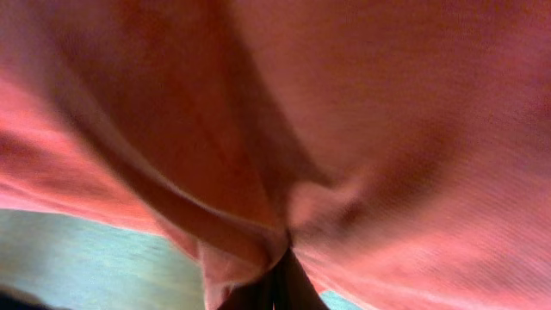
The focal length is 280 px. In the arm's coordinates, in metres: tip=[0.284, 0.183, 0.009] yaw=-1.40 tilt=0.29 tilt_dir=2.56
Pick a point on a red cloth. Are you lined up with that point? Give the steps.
Red cloth: at (345, 112)
Spot straight below the gripper: (277, 235)
Offset right in the picture ~ 0.017 m
Offset up in the picture ~ 0.048 m
Picture right, in the arm's axes = (cos(yaw), sin(yaw)) = (cos(-1.40), sin(-1.40)) = (0.170, -0.985)
Picture up, in the arm's axes = (-sin(yaw), cos(yaw)) = (0.985, 0.170)
Move = offset right * picture right + offset up * picture up = 0.017 * (0.170, -0.985) + 0.048 * (0.985, 0.170) = (0.050, -0.009) m
New position = tip + move = (0.284, 0.183) + (0.050, -0.009) = (0.334, 0.174) m
Length of the move = sqrt(0.050**2 + (-0.009)**2) = 0.051 m
Lined up (within 0.02 m)? 0.051 >= 0.02, so no
